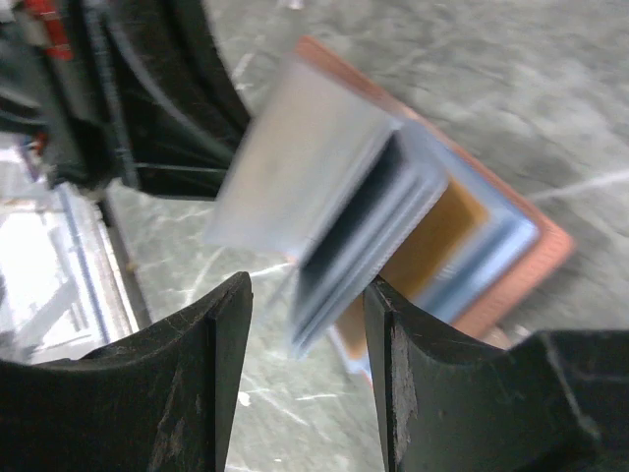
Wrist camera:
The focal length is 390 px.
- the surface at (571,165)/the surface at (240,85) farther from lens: the surface at (240,85)
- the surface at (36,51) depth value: 12.4 centimetres
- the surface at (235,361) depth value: 11.9 centimetres
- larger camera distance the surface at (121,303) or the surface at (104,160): the surface at (121,303)
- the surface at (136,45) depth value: 12.6 centimetres
